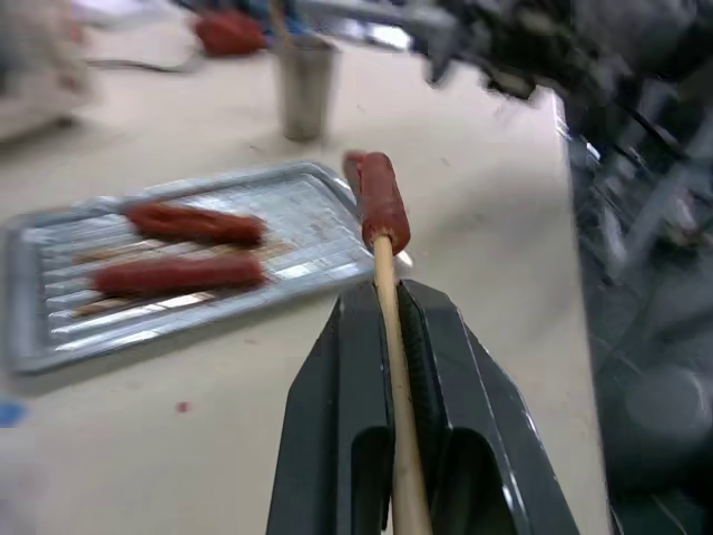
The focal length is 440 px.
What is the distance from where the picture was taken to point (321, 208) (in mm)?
342

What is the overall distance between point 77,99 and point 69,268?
223 millimetres

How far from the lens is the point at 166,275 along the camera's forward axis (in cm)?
24.8

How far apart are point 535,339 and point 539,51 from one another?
0.612ft

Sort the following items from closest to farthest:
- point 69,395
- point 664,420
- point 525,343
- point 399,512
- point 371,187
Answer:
point 399,512 → point 371,187 → point 69,395 → point 525,343 → point 664,420

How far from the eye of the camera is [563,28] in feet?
0.91

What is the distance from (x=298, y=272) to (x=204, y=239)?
0.225 ft

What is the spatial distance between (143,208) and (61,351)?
0.387ft

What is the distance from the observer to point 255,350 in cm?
23.1

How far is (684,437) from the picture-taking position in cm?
35.6

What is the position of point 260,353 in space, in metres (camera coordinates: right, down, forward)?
(-0.050, 0.044, 0.230)

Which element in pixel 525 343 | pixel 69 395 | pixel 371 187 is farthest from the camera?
pixel 525 343

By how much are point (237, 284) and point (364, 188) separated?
0.14 m

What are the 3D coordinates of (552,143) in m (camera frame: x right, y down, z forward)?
(0.231, -0.148, 0.516)

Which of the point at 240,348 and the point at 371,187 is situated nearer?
the point at 371,187

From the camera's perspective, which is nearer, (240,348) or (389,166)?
(389,166)

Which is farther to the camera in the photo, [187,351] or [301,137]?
[301,137]

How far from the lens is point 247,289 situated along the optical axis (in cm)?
26.2

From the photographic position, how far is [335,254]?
299 millimetres

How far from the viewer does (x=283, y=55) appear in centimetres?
40.2

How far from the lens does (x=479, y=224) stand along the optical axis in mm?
355

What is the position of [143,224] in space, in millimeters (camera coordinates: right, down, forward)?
(-140, -29, 287)

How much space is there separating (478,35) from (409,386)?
291mm
